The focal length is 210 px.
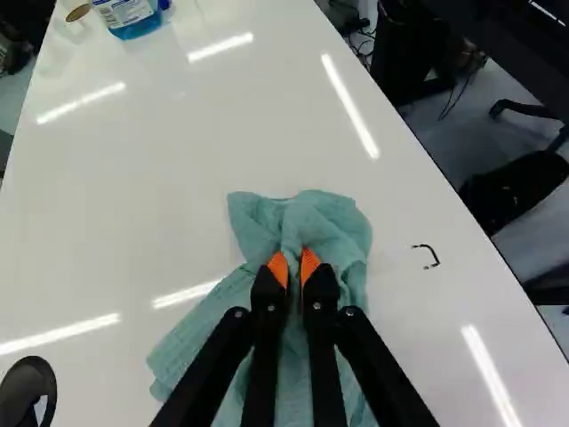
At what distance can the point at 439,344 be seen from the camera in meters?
0.178

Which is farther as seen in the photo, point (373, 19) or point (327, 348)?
point (373, 19)

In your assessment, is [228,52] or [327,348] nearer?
[327,348]

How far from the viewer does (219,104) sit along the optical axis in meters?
0.312

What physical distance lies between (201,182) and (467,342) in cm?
31.7

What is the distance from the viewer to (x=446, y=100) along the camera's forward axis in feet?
3.948

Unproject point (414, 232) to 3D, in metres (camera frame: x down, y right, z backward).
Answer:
(0.010, 0.123, -0.213)

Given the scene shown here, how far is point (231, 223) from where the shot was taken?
221mm

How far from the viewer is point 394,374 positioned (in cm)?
9.0

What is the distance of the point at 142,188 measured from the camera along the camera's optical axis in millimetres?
275

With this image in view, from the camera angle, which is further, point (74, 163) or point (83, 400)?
point (74, 163)

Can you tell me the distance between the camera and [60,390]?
0.660 ft

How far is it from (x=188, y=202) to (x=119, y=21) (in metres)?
0.419

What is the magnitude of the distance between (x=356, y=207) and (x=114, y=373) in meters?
0.289

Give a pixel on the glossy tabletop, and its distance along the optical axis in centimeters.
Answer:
(179, 187), 26.9 centimeters

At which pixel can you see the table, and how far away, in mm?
[134,205], 267 mm

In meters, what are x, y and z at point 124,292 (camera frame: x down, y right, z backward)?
(0.076, -0.185, -0.229)

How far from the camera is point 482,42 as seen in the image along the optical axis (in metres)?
0.506

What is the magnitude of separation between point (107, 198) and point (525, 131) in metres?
1.738

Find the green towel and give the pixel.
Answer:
(209, 330)
